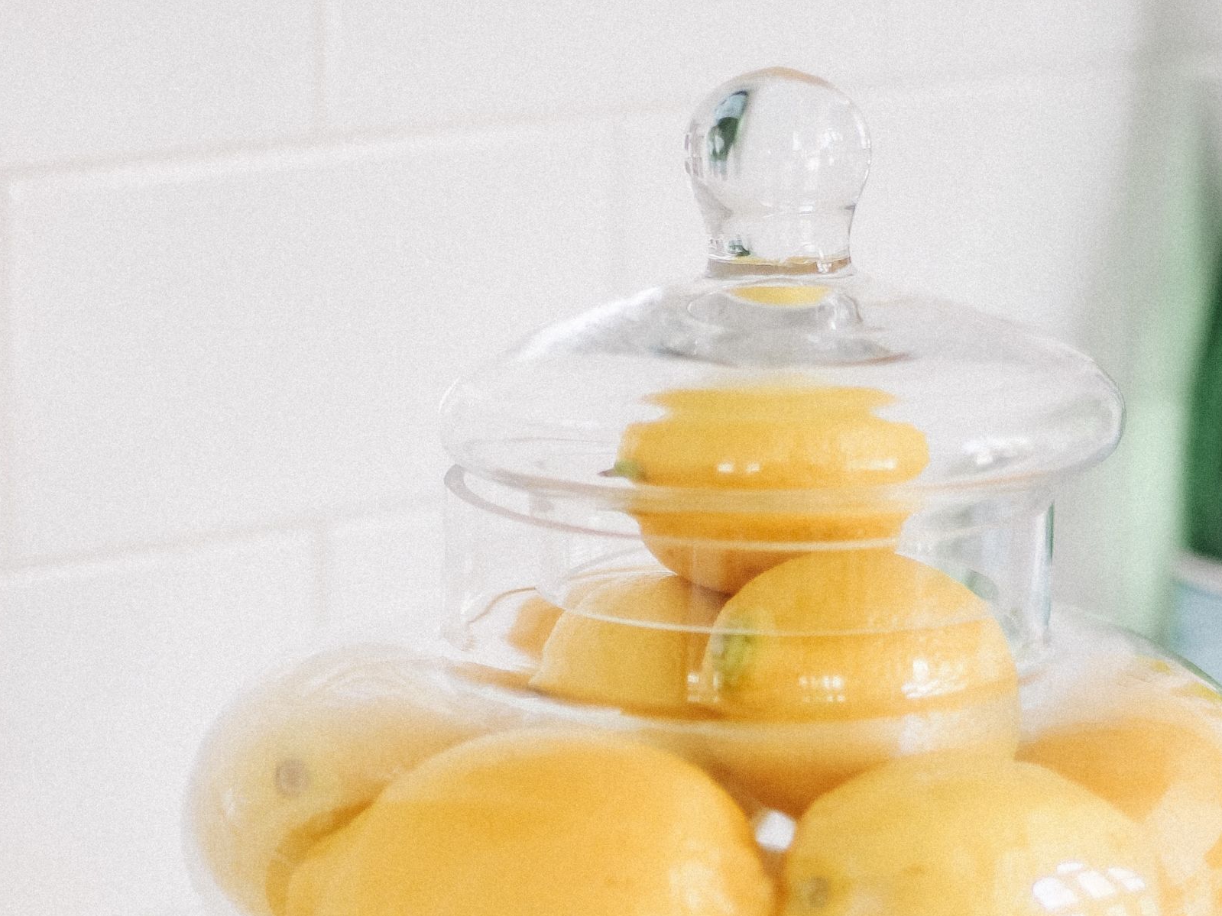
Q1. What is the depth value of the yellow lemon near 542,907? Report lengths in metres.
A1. approximately 0.832 m

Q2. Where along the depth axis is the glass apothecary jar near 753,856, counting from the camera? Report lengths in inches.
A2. approximately 33.1 in

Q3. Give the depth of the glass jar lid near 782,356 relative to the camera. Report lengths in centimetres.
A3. approximately 89.7 cm

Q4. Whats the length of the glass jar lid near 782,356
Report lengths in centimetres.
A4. approximately 11.7 cm

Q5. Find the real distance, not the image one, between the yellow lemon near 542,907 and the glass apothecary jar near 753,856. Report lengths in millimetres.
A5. approximately 38 mm

